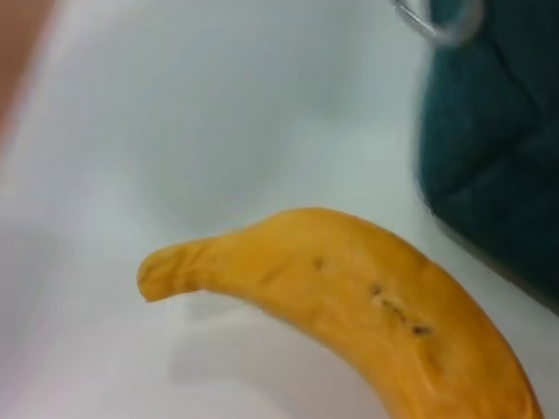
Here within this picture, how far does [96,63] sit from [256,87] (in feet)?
0.16

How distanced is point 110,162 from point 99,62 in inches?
1.35

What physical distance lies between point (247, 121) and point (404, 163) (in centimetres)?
4.9

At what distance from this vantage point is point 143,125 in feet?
0.72

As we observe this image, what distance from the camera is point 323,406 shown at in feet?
0.62

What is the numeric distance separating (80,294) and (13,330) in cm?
1.9

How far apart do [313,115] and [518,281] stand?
0.08 metres

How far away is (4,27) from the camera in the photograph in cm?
23.0

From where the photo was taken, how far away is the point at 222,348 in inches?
7.70

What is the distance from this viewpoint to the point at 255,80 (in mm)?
226

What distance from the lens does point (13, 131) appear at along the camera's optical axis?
0.22 meters

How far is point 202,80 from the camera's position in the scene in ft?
0.74

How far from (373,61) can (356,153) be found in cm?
3.4

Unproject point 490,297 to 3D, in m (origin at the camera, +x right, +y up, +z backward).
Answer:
(0.060, -0.025, -0.202)

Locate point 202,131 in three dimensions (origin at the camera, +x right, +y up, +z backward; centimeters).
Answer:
(-2.3, 2.4, -21.9)

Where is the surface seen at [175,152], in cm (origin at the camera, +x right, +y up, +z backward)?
(-3.1, 1.7, -21.7)

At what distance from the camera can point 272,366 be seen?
0.636 ft

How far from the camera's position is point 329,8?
0.24m
